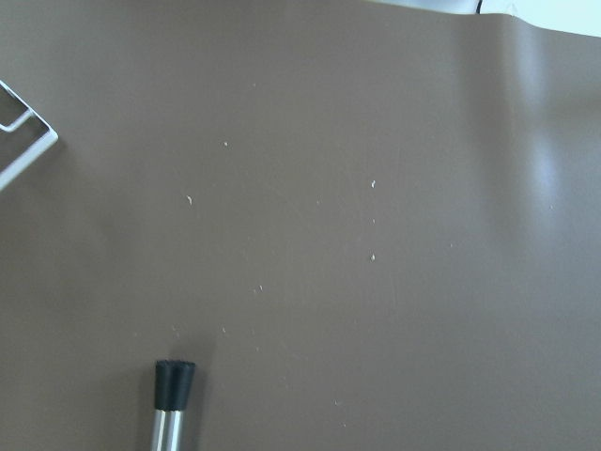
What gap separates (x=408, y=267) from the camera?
1.370 ft

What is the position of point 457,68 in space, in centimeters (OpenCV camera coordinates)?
(16.9, -17.2, 47.0)

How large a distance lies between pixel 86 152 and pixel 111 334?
6.40 inches

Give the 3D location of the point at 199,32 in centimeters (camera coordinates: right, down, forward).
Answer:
(-10.1, -19.4, 43.3)

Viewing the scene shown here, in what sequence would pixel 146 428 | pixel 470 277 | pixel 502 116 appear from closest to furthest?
1. pixel 146 428
2. pixel 470 277
3. pixel 502 116

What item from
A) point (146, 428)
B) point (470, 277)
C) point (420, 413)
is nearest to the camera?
point (146, 428)

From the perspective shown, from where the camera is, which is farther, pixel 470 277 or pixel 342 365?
pixel 470 277

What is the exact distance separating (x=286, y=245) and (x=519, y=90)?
1.020 ft

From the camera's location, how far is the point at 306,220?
16.21 inches

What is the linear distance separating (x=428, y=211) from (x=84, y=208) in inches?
12.59

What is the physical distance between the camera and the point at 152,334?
37.2cm

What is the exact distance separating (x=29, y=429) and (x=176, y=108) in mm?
299

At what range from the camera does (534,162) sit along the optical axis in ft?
1.52

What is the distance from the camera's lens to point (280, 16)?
0.45 meters

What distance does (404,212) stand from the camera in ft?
1.41

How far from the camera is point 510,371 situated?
41.2 cm

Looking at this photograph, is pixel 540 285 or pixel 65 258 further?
pixel 540 285

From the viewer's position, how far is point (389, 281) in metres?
0.41

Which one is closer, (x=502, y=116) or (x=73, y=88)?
(x=73, y=88)

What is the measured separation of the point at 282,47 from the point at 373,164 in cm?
15.2

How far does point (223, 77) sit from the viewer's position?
428mm

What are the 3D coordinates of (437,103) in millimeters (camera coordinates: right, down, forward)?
(143, -130, 458)

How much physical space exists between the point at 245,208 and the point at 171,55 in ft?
0.55
